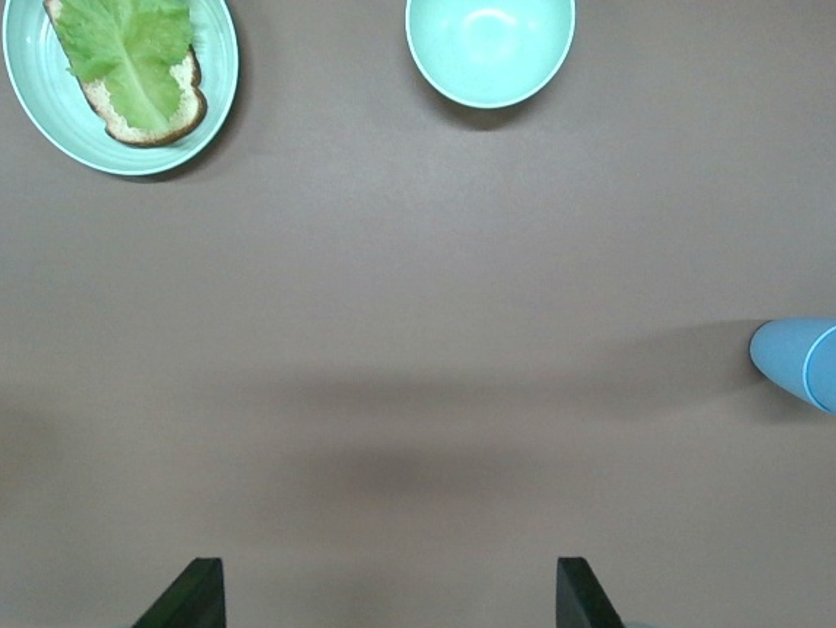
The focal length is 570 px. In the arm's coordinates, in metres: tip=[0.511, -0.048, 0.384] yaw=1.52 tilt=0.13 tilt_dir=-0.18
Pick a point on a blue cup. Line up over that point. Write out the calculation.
Blue cup: at (829, 361)
Going straight down, the gripper lands at: (423, 335)
Error right in the image ≈ 0.313 m
Error up in the image ≈ -0.005 m
Image right, in the arm's axes = (cos(yaw), sin(yaw)) = (cos(1.52), sin(1.52)) = (0.051, 0.999)
Image up, in the arm's axes = (-sin(yaw), cos(yaw)) = (-0.999, 0.051)
Move = error right · image right + error up · image up = 0.313 · (0.051, 0.999) + (-0.005) · (-0.999, 0.051) = (0.021, 0.312) m
Target = tip + move = (0.511, -0.048) + (0.021, 0.312) = (0.532, 0.264) m
Length of the move = √(0.021² + 0.312²) = 0.313 m
Lined up to begin with (within 0.02 m)? 0.313 ≥ 0.02, so no
